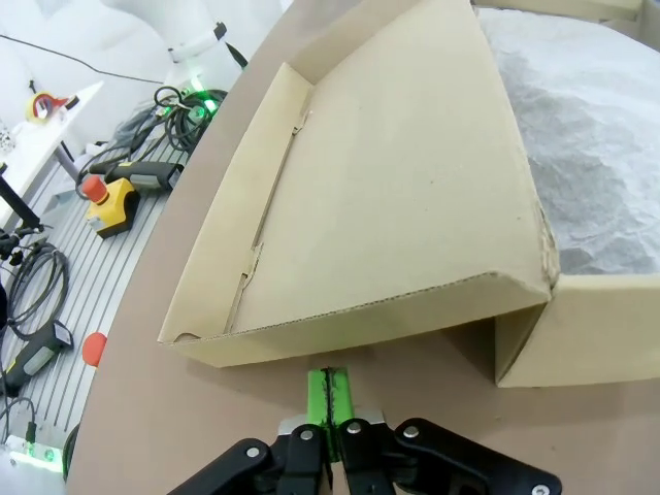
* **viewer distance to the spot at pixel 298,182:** 0.291 m
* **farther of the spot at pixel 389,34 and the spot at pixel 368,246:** the spot at pixel 389,34
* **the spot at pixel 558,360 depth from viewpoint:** 0.144 m
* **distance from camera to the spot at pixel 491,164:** 0.136 m
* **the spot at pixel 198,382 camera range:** 0.245 m
